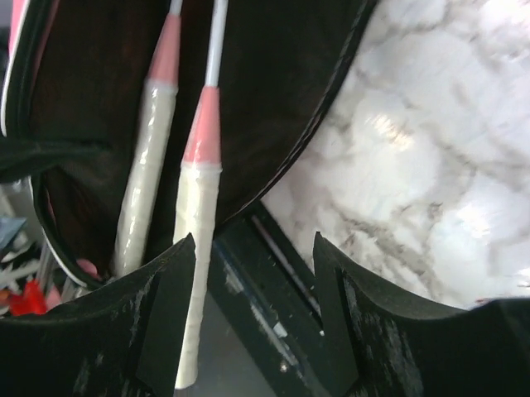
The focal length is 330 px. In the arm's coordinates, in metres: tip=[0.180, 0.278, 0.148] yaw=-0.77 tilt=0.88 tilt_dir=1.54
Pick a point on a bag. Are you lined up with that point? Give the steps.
Bag: at (79, 61)
Where the gripper would land if lowered vertically: (368, 189)
Offset right in the picture: about -0.097 m
Offset up in the picture: about 0.084 m
Picture right, in the arm's axes = (cos(yaw), sin(yaw)) = (cos(-0.77), sin(-0.77)) = (0.718, -0.696)
Picture up, in the arm's axes = (-sin(yaw), cos(yaw)) = (0.696, 0.718)
Move = offset right * picture right + offset up * picture up = -0.097 * (0.718, -0.696) + 0.084 * (0.696, 0.718) = (-0.011, 0.128) m
New position = tip + move = (0.180, 0.278) + (-0.011, 0.128) = (0.169, 0.406) m
Distance to move = sqrt((-0.011)^2 + 0.128^2) = 0.128 m
Lined up (within 0.02 m)? 0.128 >= 0.02, so no
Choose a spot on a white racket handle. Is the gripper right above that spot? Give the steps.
White racket handle: at (159, 95)
Where the gripper would land if lowered vertically: (368, 189)
Offset right in the picture: about -0.086 m
Offset up in the picture: about 0.069 m
Picture right, in the arm's axes = (cos(yaw), sin(yaw)) = (cos(-0.77), sin(-0.77)) = (0.718, -0.696)
Picture up, in the arm's axes = (-sin(yaw), cos(yaw)) = (0.696, 0.718)
Move = offset right * picture right + offset up * picture up = -0.086 * (0.718, -0.696) + 0.069 * (0.696, 0.718) = (-0.014, 0.109) m
New position = tip + move = (0.180, 0.278) + (-0.014, 0.109) = (0.166, 0.387) m
Distance to move = sqrt((-0.014)^2 + 0.109^2) = 0.110 m
Lined up (within 0.02 m)? 0.110 >= 0.02, so no
